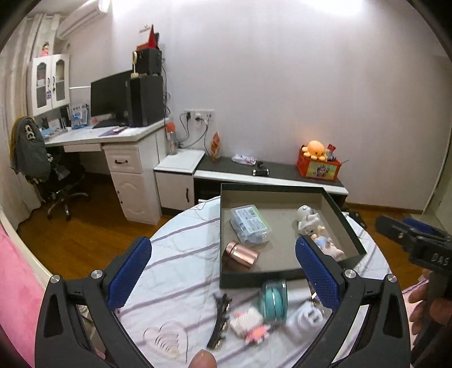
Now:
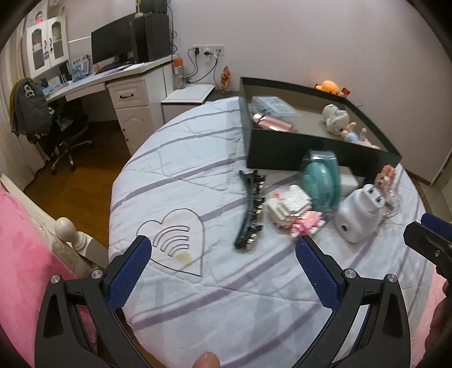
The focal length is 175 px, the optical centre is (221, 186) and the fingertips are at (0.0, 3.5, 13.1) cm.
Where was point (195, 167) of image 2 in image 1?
[180, 288]
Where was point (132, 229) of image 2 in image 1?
[139, 332]
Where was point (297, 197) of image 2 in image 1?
[251, 318]
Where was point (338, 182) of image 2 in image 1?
[286, 304]
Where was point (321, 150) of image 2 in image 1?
[276, 280]
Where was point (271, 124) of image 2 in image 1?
[240, 254]
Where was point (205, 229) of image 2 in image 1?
[188, 336]
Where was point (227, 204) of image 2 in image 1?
[203, 319]
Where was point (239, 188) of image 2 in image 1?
[212, 306]
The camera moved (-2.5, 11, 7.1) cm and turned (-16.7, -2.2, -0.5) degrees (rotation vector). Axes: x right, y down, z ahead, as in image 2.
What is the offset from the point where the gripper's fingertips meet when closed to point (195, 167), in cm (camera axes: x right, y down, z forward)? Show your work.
Same point in image 1: (180, 288)
Lens distortion: too large to triangulate
Depth ≈ 20.6 cm
Right of the camera ≈ -3.2 cm
Down from the camera ≈ -2.3 cm
Offset = (right, down, depth) - fingertips = (-3.2, -2.3, 20.6) - (0.0, 3.5, 13.1) = (-3.2, -5.8, 7.5) cm
Between the fingers? no
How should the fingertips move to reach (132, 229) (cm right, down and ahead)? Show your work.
Same point in image 1: (139, 332)
Lens distortion: too large to triangulate
Depth ≈ 14.9 cm
Right of the camera ≈ -8.6 cm
Down from the camera ≈ 4.1 cm
Offset = (right, down, depth) - fingertips = (-8.6, 4.1, 14.9) - (0.0, 3.5, 13.1) = (-8.6, 0.6, 1.8) cm
Between the fingers? no
